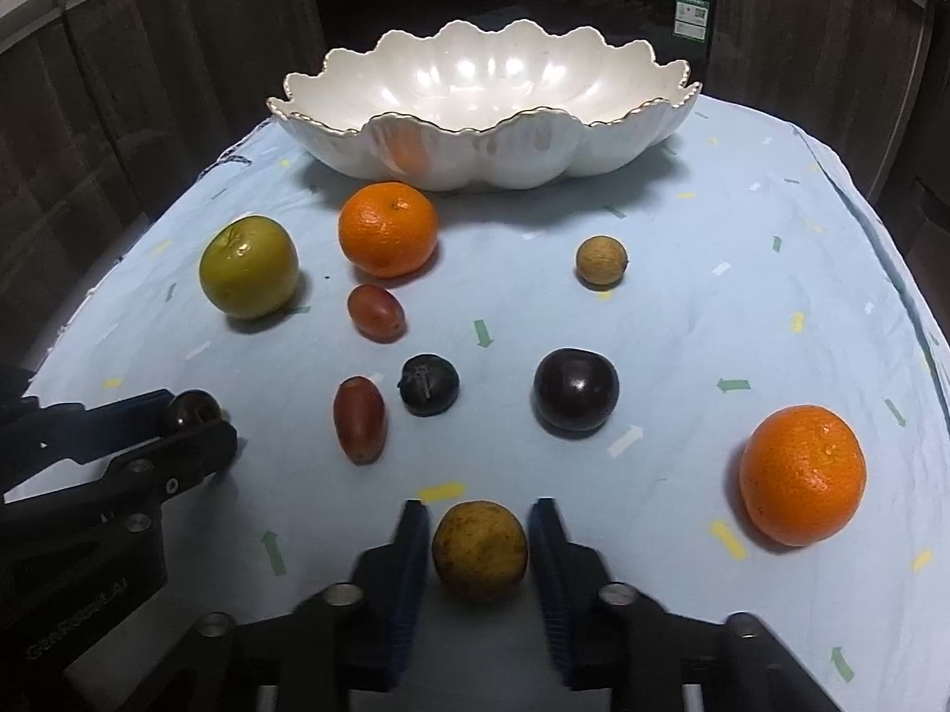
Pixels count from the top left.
In image pixels, stepping by dx = x of the small yellow fruit located at (249, 269) minus x of the speckled yellow-brown fruit located at (481, 541) moves you which way, right or left?
left
Were the photo printed and hung upside down on a wall, which of the small yellow fruit located at (249, 269) or the speckled yellow-brown fruit located at (481, 541) would be seen nearer the ceiling?
the speckled yellow-brown fruit
Starting at the small yellow fruit located at (249, 269) in the picture, which direction, right or left, leads horizontally to the speckled yellow-brown fruit located at (481, 541)?
right
After applying np.flipud to the image, which would appear higher, the speckled yellow-brown fruit located at (481, 541) or the small yellow fruit located at (249, 269)?
the speckled yellow-brown fruit
